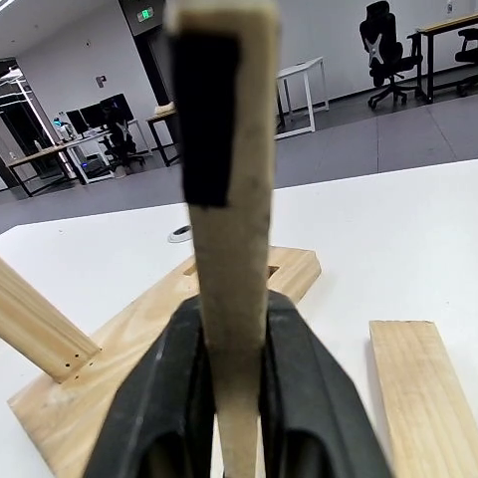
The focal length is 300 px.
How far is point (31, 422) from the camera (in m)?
0.194
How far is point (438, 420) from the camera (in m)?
0.138
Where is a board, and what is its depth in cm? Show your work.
Pixel: (436, 440)
Edges: (384, 408), (463, 394)
Apparent size = √((463 - 384)² + (408 - 394)²) = 80 px
Physical size ≈ 3.8 cm
Depth = focal length × physical size / apparent size = 300 × 3.8 / 80 = 14.2 cm
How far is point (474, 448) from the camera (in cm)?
12.6
